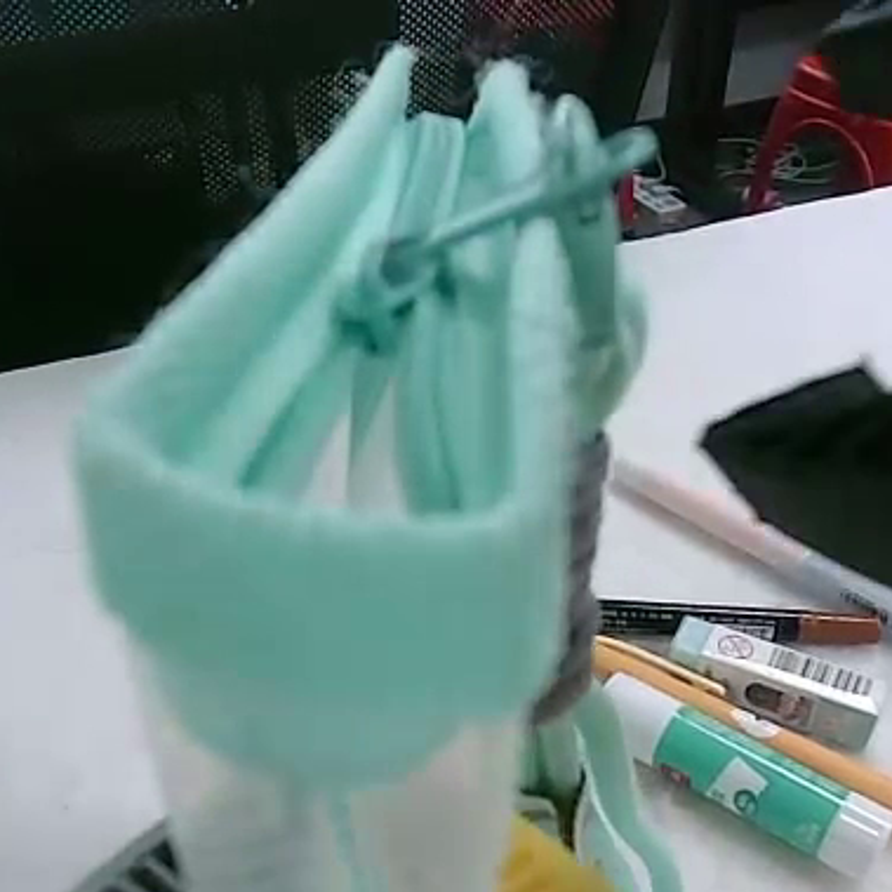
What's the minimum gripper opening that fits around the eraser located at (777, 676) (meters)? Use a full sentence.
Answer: A grasp on the eraser located at (777, 676) requires a jaw opening of about 0.020 meters.
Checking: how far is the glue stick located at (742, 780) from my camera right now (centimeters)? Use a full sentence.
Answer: The range from the camera to the glue stick located at (742, 780) is 27.4 centimeters.
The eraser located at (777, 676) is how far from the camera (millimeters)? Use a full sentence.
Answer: From the viewpoint of this photo, the eraser located at (777, 676) is 299 millimeters away.
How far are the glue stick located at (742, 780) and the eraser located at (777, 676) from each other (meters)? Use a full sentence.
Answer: The distance separating the glue stick located at (742, 780) and the eraser located at (777, 676) is roughly 0.039 meters.
